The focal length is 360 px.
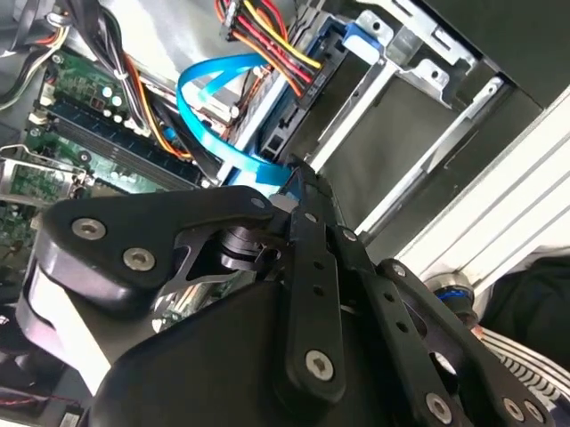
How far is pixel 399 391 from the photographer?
0.223 feet

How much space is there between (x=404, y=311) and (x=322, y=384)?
0.039 metres

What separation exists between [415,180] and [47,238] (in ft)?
0.531

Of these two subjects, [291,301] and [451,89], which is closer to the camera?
[291,301]

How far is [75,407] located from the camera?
30.7cm

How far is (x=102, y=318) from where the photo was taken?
67mm

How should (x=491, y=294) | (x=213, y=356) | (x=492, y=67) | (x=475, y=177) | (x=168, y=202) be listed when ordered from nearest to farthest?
1. (x=213, y=356)
2. (x=168, y=202)
3. (x=492, y=67)
4. (x=475, y=177)
5. (x=491, y=294)

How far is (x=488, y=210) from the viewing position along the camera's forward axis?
0.397 m

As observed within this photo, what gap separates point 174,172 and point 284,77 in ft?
0.582

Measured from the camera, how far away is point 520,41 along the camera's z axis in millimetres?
141

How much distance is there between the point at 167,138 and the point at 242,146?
0.383ft

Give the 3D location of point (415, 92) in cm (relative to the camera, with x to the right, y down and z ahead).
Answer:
(9.2, -8.3, 24.5)

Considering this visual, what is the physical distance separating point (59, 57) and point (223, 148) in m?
0.195

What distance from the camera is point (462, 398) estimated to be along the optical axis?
0.088m

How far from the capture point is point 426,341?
10.3cm

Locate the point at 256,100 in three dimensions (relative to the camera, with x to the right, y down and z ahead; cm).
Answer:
(-1.6, -6.8, 21.3)

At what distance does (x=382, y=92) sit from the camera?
0.306m

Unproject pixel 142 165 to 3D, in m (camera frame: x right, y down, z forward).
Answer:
(-0.123, -0.040, 0.309)

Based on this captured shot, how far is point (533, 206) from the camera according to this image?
0.397 meters

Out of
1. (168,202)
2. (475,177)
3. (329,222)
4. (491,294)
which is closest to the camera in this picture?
(168,202)

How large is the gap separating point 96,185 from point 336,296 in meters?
0.322

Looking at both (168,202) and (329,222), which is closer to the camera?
(168,202)

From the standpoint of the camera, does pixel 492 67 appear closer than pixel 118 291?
No
